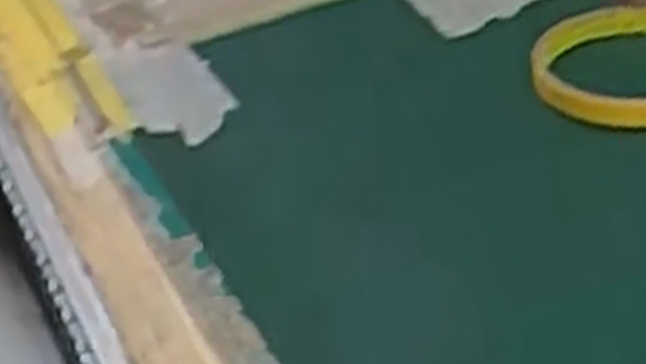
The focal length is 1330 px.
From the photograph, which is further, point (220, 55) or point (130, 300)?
point (220, 55)

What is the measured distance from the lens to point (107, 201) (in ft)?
1.713

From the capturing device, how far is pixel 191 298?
458 millimetres

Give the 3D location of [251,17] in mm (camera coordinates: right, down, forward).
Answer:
(-34, -79, 648)

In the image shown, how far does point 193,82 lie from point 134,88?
2.6 cm

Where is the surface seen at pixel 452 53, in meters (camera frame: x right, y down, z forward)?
(0.058, -0.058, 0.595)

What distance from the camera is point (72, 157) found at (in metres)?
0.560

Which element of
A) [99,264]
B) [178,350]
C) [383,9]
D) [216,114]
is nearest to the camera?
[178,350]

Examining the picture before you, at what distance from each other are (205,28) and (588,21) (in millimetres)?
185

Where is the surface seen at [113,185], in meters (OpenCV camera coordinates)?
(-0.081, 0.001, 0.531)

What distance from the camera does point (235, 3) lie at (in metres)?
0.649

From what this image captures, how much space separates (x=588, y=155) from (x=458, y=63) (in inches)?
2.91

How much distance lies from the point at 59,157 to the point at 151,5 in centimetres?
14.3

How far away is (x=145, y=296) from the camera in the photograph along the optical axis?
0.463 meters

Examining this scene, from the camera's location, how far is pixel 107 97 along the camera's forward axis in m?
0.593

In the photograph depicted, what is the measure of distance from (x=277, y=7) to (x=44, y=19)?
0.412ft

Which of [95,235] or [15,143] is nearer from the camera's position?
[95,235]

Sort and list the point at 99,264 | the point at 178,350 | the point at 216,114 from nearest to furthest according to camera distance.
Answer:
the point at 178,350, the point at 99,264, the point at 216,114

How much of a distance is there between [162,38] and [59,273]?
182mm

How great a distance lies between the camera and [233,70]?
2.130 ft

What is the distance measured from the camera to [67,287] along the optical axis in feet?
1.618

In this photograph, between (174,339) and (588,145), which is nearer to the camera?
(174,339)

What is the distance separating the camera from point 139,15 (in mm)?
676
